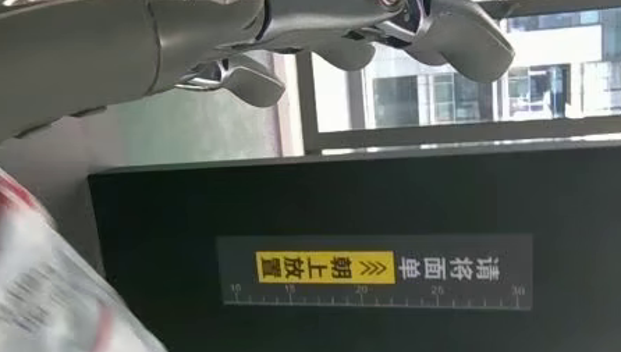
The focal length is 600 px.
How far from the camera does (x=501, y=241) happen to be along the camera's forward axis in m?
0.354

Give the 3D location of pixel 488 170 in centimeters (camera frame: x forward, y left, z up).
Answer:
(35.1, -10.6, 0.3)

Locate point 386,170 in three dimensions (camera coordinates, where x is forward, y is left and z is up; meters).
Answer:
(0.372, -0.048, 0.003)

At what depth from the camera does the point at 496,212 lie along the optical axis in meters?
0.352

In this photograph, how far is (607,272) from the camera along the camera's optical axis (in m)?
0.336

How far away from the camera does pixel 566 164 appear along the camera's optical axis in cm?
33.6

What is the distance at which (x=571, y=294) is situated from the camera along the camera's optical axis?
1.130 feet

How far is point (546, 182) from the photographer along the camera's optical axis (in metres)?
0.341

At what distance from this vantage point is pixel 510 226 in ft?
1.151

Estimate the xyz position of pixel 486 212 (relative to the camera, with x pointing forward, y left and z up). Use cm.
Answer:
(35.4, -10.6, -2.2)

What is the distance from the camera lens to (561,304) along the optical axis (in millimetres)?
347

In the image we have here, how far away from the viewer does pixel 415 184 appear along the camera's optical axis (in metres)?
0.367
